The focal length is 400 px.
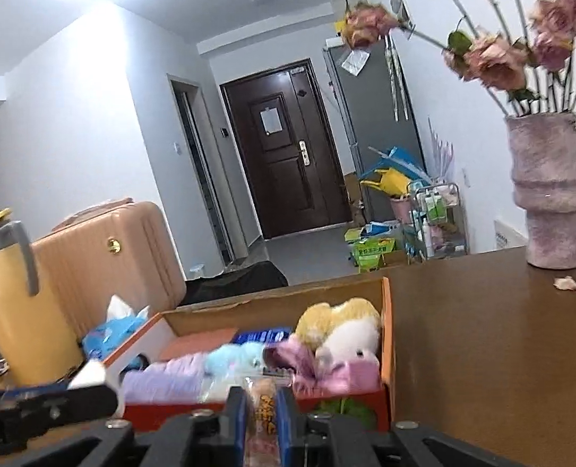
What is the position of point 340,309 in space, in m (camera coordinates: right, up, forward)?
(0.060, -0.085, 0.437)

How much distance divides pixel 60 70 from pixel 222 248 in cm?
230.3

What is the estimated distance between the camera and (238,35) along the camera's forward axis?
14.094 ft

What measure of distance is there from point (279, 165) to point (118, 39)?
2.63 m

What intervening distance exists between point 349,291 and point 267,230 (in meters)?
4.61

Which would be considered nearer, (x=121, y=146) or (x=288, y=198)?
(x=121, y=146)

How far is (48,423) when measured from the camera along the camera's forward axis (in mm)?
115

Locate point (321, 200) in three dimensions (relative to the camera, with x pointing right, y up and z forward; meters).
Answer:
(0.419, 0.412, 4.882)

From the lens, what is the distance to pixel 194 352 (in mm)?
474

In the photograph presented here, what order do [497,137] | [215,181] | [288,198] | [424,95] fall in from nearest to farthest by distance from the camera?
[497,137], [424,95], [215,181], [288,198]

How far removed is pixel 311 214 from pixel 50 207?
3032 millimetres

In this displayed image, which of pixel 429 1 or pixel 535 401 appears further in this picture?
pixel 429 1

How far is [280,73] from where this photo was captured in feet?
15.12

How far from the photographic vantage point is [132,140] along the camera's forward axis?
276.9 centimetres

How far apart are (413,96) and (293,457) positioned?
294.3 centimetres

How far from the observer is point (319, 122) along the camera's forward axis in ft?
15.35

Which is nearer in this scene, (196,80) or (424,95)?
(424,95)

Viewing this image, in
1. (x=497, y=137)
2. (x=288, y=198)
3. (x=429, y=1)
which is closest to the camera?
(x=497, y=137)

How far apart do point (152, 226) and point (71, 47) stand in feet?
9.68

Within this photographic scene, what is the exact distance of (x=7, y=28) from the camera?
217.0cm

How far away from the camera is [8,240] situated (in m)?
0.53

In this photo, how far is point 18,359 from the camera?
515mm

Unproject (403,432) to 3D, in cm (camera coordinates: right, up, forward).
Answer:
(2.8, -4.6, 8.2)
